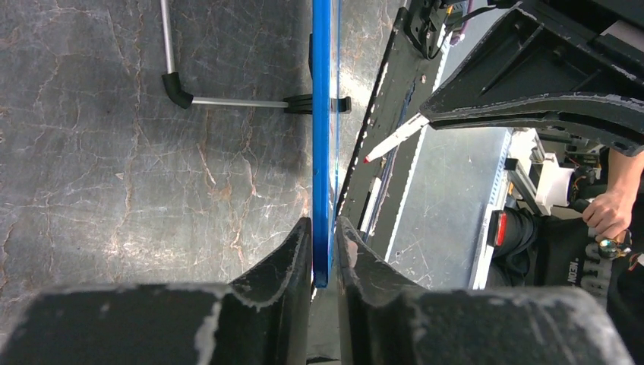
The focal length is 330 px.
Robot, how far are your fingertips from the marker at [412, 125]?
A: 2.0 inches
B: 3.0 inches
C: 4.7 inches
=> C
